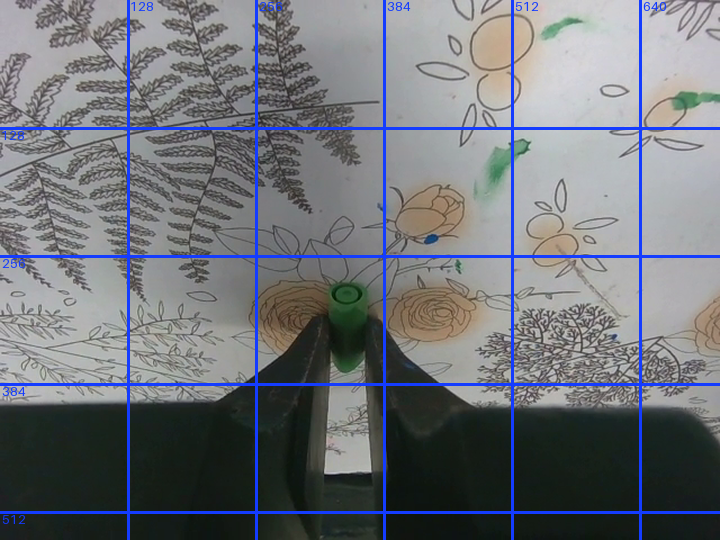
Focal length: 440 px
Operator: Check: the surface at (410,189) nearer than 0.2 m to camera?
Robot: yes
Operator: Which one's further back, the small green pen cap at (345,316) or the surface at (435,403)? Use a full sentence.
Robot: Given the small green pen cap at (345,316) and the surface at (435,403), the farther one from the lens is the small green pen cap at (345,316).
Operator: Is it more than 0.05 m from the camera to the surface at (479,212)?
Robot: yes
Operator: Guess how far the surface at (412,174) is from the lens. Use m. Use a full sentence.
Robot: The range from the camera to the surface at (412,174) is 0.111 m.
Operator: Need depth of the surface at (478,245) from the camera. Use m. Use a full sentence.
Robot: The depth at the surface at (478,245) is 0.126 m.
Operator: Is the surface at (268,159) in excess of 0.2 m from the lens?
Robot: no
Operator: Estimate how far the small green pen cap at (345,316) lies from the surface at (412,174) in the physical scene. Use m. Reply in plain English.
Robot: Straight-line distance, the surface at (412,174) to the small green pen cap at (345,316): 0.051 m.
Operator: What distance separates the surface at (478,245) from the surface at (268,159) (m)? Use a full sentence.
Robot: From the surface at (478,245) to the surface at (268,159) it is 0.063 m.
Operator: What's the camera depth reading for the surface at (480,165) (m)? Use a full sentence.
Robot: From where the picture was taken, the surface at (480,165) is about 0.109 m away.
